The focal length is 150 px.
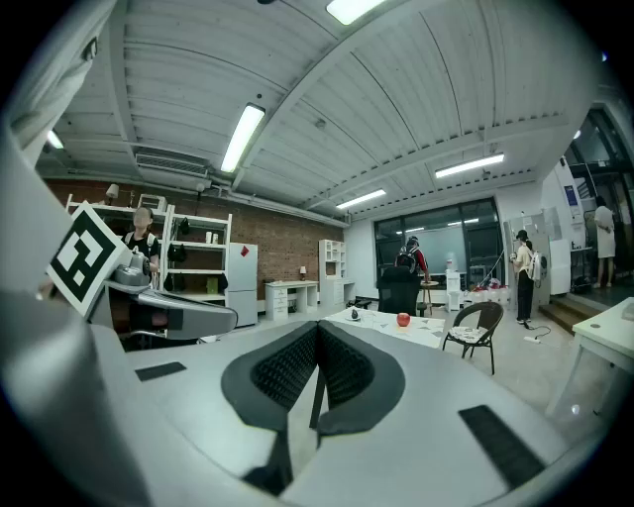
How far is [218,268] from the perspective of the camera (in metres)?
2.666

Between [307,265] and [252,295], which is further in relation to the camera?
[307,265]

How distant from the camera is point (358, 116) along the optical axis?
1.483 meters

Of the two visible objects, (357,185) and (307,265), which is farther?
(307,265)

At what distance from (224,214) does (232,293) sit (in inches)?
67.67

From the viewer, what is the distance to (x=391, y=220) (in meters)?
4.456

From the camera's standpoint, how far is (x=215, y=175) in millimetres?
2388

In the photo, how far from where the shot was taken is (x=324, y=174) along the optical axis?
2830 mm

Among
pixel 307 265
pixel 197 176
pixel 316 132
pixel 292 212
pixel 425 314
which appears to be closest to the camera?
pixel 316 132

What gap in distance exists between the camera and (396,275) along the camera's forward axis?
1.624m

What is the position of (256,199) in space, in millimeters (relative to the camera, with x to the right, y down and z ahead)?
(-1357, -1044, 3007)

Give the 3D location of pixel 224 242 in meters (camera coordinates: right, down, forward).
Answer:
(-1.831, -0.114, 2.619)

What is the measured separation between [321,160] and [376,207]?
2772 millimetres

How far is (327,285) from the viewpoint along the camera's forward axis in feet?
13.495

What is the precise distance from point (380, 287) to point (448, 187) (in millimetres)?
3317

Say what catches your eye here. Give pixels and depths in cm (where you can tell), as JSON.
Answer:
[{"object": "wicker chair", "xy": [474, 333]}, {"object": "apple", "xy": [404, 320], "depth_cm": 73.5}]

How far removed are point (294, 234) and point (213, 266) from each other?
2.182 meters

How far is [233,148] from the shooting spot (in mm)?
1473
